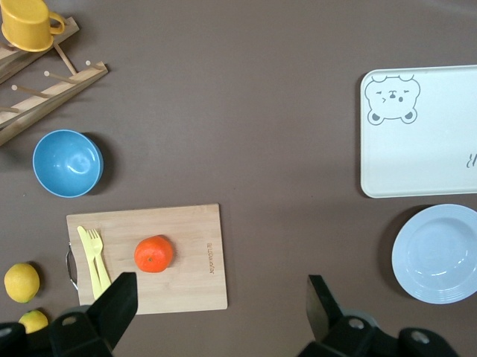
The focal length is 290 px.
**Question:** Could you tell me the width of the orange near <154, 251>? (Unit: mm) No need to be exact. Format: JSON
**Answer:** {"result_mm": 76}

